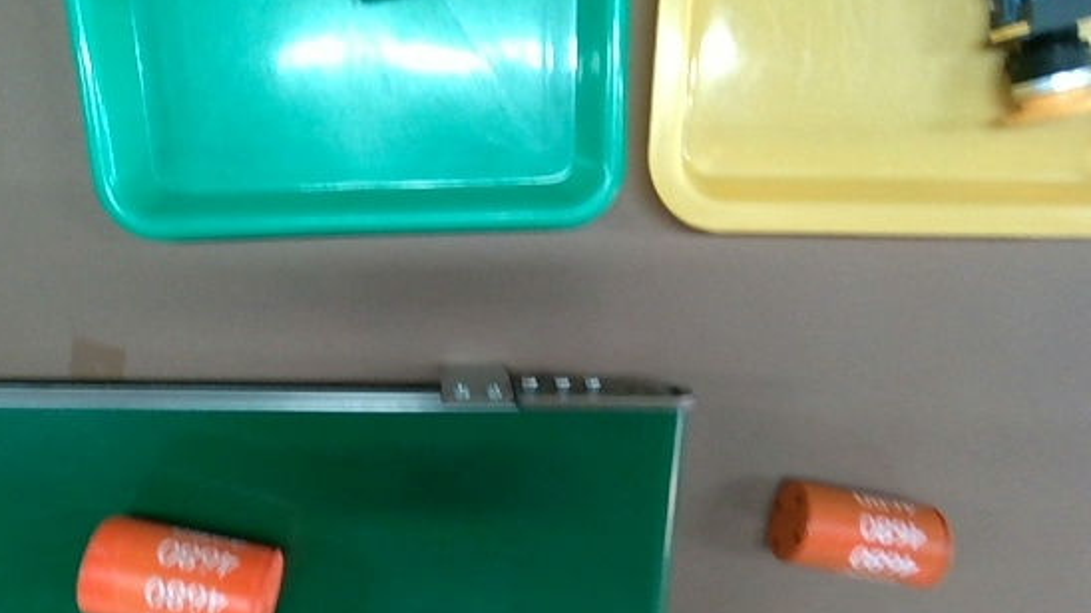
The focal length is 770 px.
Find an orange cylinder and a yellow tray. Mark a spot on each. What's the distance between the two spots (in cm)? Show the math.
Orange cylinder: pixel (178, 582), depth ≈ 35.2 cm
Yellow tray: pixel (827, 78), depth ≈ 36.7 cm
Gap in the image plane ≈ 38.7 cm
Depth gap = 36.7 - 35.2 = 1.5 cm
Total distance = sqrt(gap in the image plane^2 + depth gap^2) = sqrt(38.7^2 + 1.5^2) = 38.7 cm
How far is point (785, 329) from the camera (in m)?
0.406
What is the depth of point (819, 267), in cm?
39.6
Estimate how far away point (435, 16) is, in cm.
36.3
